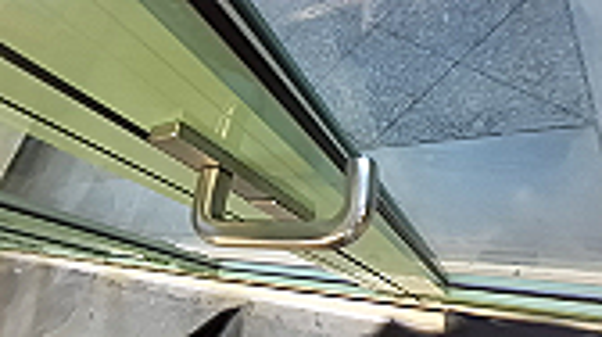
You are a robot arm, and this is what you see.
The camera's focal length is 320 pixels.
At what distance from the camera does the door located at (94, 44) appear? 192 mm
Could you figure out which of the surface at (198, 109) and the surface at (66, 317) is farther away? The surface at (66, 317)
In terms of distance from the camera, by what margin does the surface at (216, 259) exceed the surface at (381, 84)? 411 mm
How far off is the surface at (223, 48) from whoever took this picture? 200 mm
